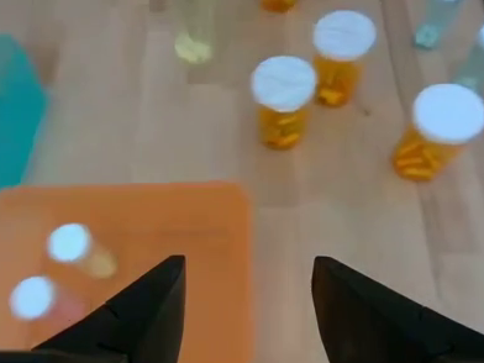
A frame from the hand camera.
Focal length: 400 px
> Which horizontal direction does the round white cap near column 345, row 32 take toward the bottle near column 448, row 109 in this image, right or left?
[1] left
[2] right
[2] right
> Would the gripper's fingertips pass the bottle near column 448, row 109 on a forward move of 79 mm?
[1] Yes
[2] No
[2] No
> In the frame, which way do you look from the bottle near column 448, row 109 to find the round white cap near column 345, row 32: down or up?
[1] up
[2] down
[1] up
